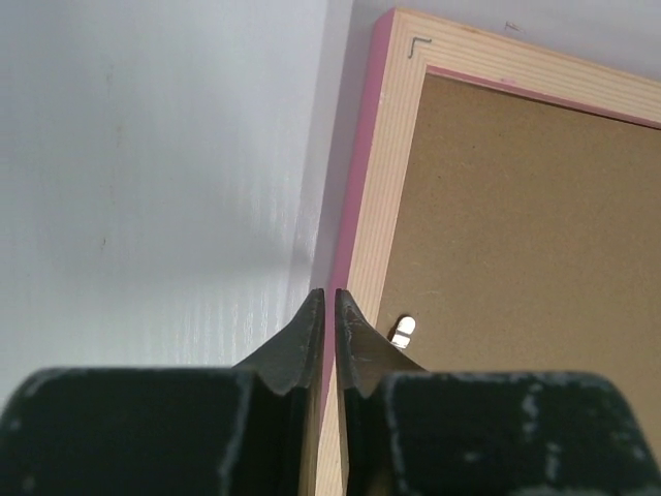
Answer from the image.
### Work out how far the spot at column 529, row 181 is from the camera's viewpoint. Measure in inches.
6.3

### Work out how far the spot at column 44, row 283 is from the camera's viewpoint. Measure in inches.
5.1

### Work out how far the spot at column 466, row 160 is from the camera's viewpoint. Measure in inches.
5.9

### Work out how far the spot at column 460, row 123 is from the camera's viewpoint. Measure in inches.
5.8

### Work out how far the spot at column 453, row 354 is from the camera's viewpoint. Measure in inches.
6.9

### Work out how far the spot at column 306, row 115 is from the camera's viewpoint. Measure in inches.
5.4

